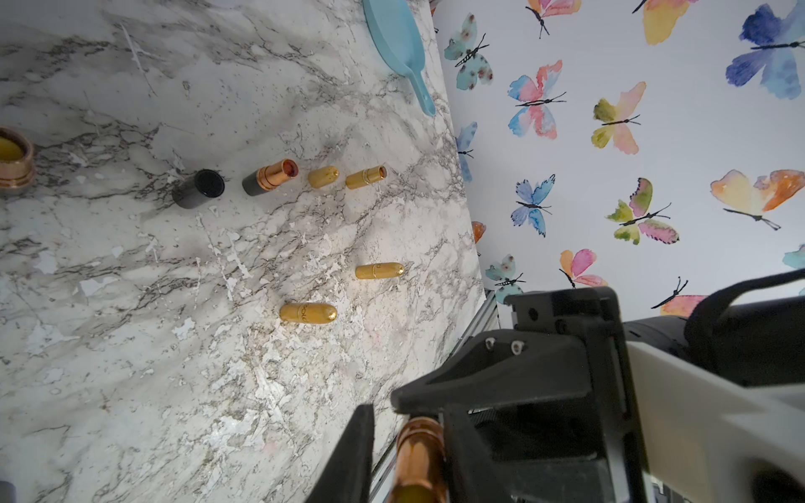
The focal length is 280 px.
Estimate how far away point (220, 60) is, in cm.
26.1
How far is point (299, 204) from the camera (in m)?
0.318
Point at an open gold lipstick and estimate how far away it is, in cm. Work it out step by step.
Pixel: (365, 175)
Endpoints: (346, 184), (386, 171)
Size in pixels = √((386 − 346)² + (184 − 171)²) = 42 px
Actual size ≈ 5.7 cm
Distance from the camera = focal length × actual size ÷ size in pixels = 280 × 5.7 ÷ 42 = 38.0 cm
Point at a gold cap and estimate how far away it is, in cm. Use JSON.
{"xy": [323, 175], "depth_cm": 31.9}
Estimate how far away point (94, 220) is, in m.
0.189
